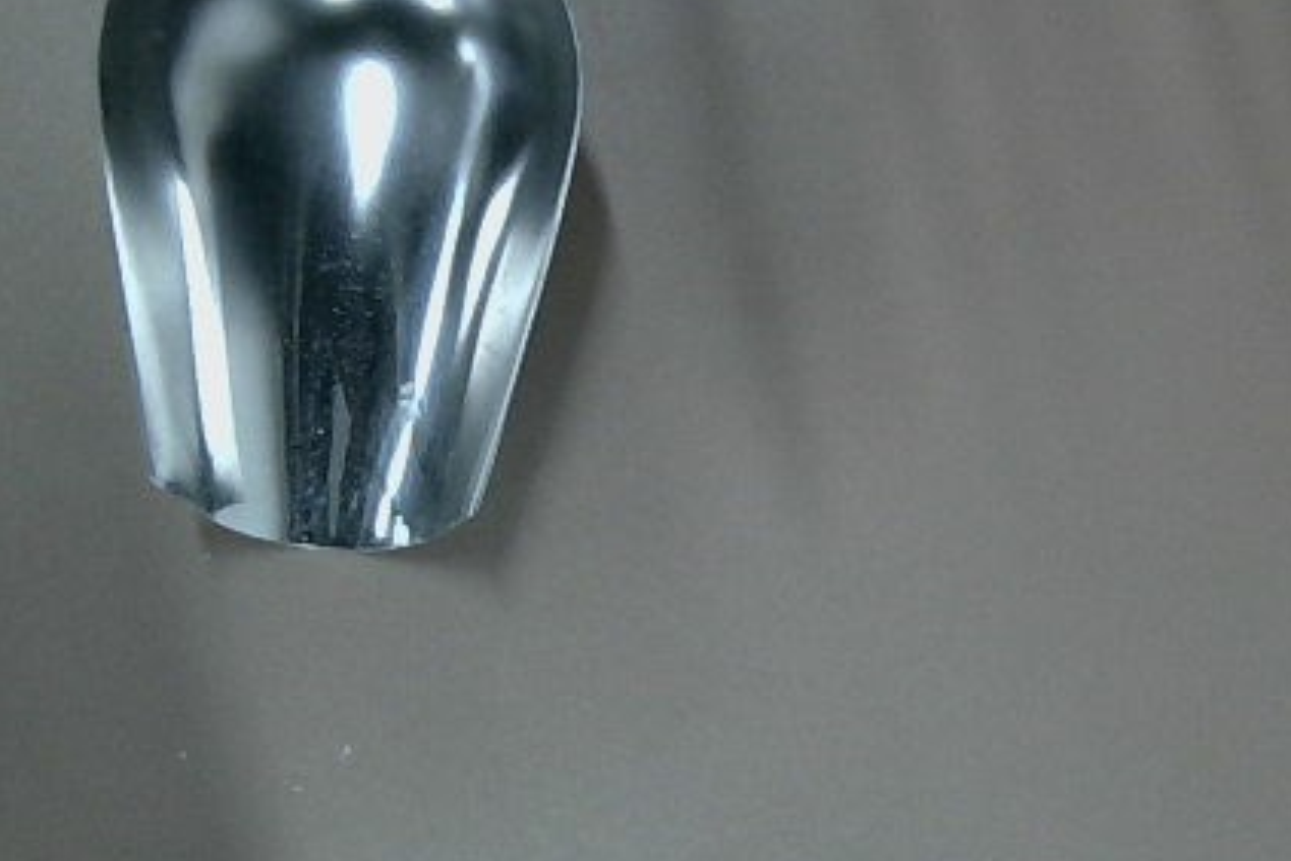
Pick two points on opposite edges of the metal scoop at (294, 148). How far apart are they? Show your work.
Actual size ≈ 9.3 cm
Edges: (105, 148), (575, 148)
Size in the image = 575 − 105 = 470 px
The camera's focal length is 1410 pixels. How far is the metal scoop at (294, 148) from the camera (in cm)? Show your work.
Depth = focal length × actual size ÷ size in the image = 1410 × 9.3 ÷ 470 = 27.9 cm
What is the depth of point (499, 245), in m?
0.296
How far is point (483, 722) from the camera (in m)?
0.324
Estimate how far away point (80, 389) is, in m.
0.315
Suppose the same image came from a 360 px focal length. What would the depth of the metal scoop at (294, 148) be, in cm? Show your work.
Depth = focal length × actual size ÷ size in the image = 360 × 9.3 ÷ 470 = 7.1 cm
